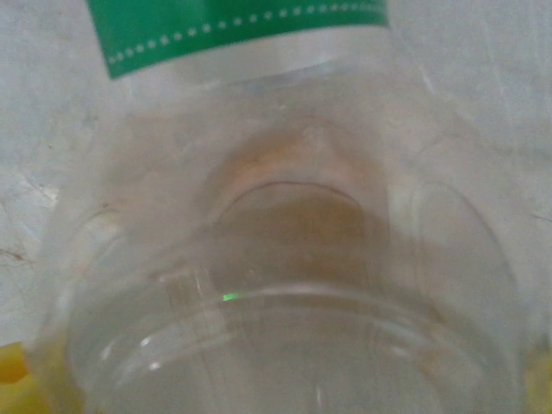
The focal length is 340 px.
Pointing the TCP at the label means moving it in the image up.
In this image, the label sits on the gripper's left.
